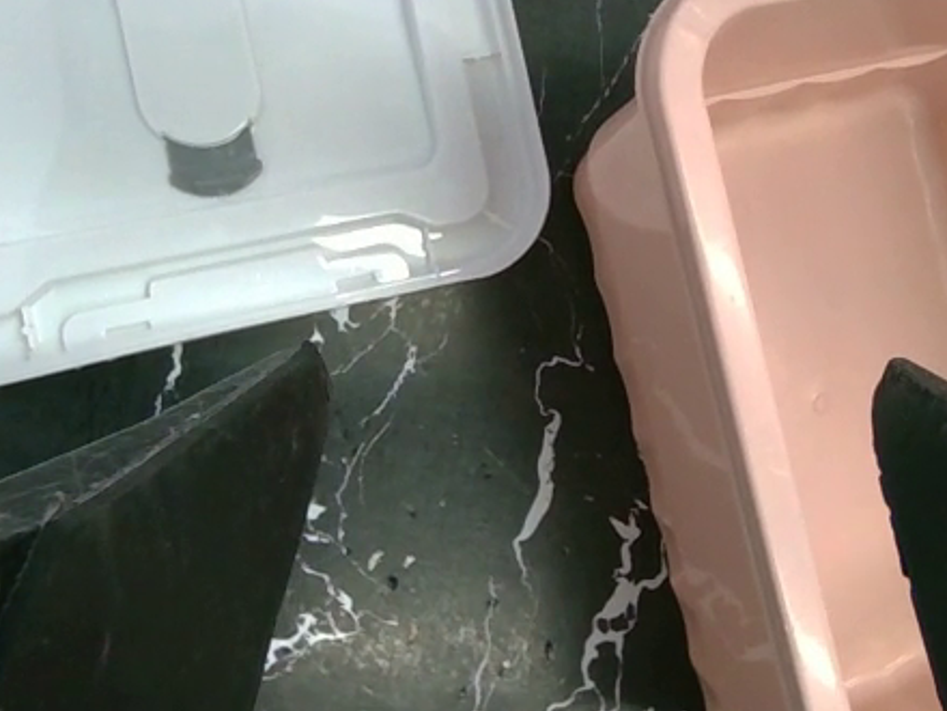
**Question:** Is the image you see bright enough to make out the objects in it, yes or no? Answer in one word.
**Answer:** Yes

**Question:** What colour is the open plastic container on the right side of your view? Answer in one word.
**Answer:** Pink

**Question:** Is the white lid at (143,14) left or right of the gripper, and by how much? Roughly is fine.
**Answer:** That's 152 mm left.

**Question:** Does the TCP fall short of the white lid at (143,14) after 100 mm along its heading? Reply YES or NO.
**Answer:** YES

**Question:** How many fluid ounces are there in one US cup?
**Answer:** Eight fluid ounces

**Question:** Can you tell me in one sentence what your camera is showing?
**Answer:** I see a white plastic lid and an open pink plastic container on a dark, marble-patterned surface, with the black fingers of my gripper in the foreground.

